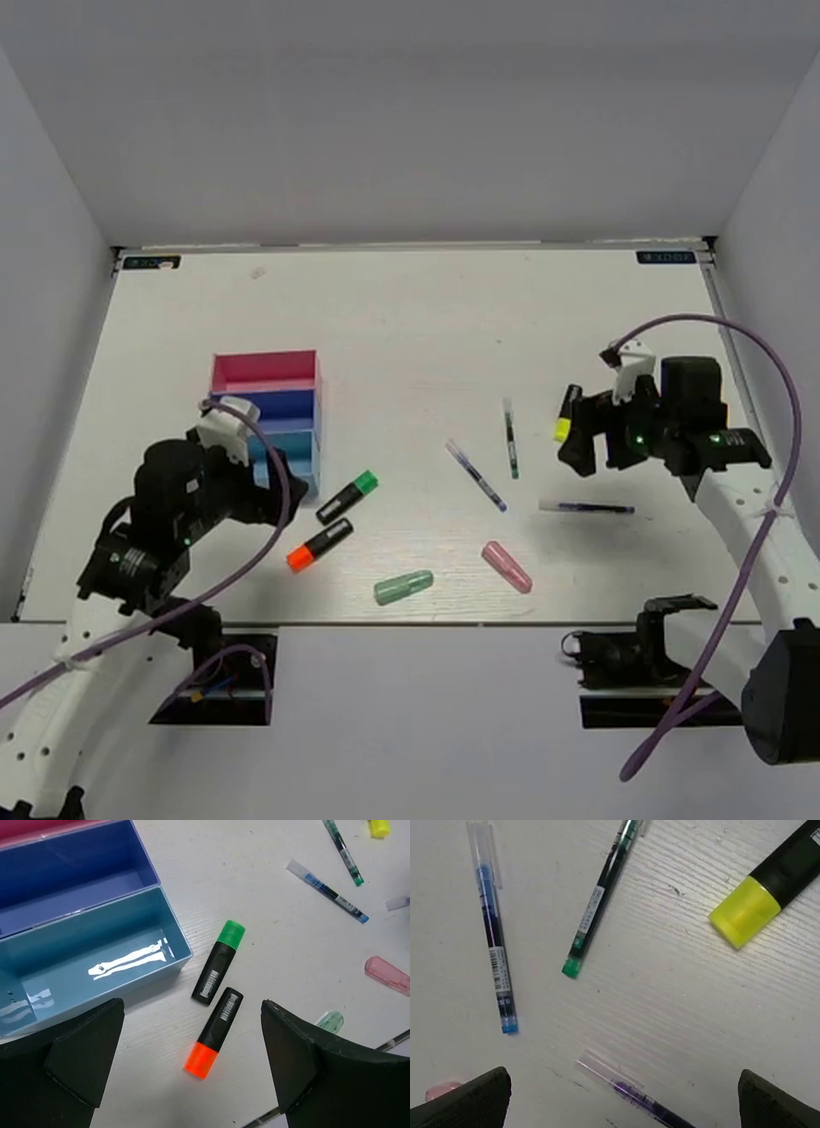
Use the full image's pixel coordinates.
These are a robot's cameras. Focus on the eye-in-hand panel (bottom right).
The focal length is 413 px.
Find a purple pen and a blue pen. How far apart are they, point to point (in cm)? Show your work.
Purple pen: at (666, 1115), depth ≈ 25.9 cm
Blue pen: at (493, 931), depth ≈ 27.1 cm
Gap in the image plane ≈ 16.5 cm
Depth gap = 27.1 − 25.9 = 1.2 cm
Distance = √(gap in the image plane² + depth gap²) = √(16.5² + 1.2²) = 16.5 cm
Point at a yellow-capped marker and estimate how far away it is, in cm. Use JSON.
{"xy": [796, 863], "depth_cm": 22.2}
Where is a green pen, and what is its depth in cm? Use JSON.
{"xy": [604, 884], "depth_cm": 25.2}
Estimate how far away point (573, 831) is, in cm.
26.1
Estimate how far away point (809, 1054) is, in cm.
24.1
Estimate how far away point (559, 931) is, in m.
0.268
